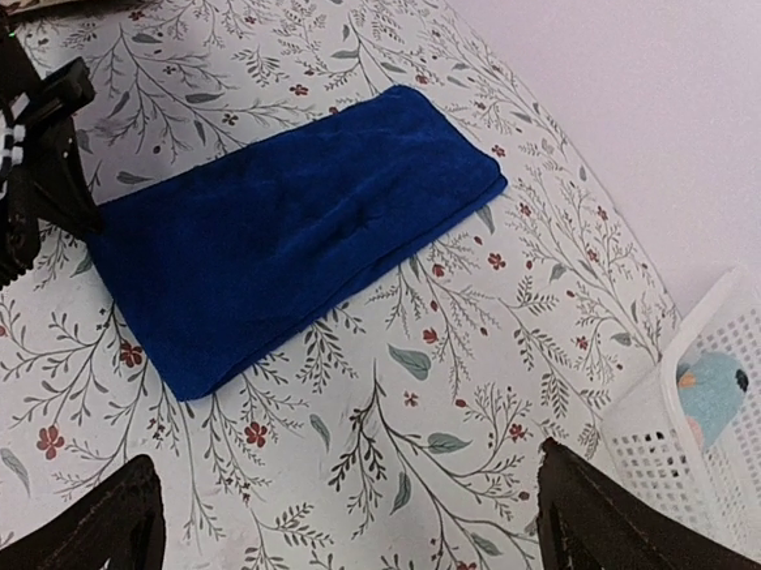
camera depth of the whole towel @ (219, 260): 0.282 m
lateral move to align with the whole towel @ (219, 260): left 0.082 m
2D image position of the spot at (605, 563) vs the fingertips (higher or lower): lower
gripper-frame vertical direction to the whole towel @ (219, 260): down
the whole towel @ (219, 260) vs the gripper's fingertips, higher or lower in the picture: higher
